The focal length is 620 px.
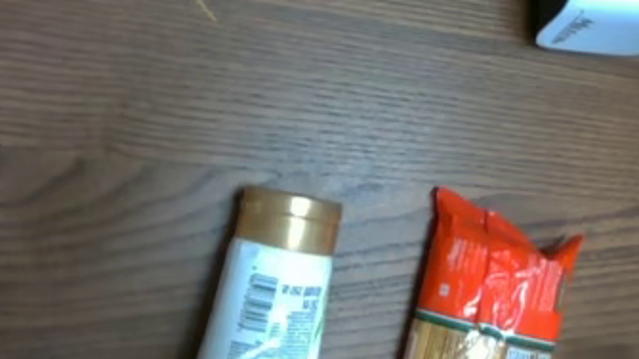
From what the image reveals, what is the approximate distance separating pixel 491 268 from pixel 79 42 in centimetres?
23.5

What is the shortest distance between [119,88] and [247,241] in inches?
4.03

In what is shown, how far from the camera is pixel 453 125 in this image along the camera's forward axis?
0.357m

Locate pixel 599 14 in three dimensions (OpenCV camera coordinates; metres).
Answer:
(0.152, -0.091, 0.318)

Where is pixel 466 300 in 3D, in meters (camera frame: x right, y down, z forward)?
(0.077, 0.063, 0.315)

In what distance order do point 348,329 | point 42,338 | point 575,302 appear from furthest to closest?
point 575,302
point 348,329
point 42,338

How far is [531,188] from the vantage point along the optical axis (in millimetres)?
362

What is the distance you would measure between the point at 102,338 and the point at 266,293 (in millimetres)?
88

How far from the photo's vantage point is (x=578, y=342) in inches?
14.17

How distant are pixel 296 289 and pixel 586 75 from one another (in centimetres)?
22.9

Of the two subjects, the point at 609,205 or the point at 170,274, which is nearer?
the point at 170,274

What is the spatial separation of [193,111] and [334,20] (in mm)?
91

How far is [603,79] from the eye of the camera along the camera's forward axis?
37.6cm

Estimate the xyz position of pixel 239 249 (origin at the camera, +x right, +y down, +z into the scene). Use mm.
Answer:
(-36, 33, 300)

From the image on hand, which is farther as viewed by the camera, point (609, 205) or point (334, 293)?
point (609, 205)

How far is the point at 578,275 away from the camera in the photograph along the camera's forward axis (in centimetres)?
36.3

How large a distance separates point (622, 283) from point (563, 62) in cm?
14.7

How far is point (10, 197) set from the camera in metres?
0.318

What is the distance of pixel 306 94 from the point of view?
34.4 cm

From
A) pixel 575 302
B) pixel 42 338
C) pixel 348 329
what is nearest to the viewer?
pixel 42 338

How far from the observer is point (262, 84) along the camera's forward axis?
341 millimetres

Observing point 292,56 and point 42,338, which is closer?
point 42,338

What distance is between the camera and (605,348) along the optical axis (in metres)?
0.363
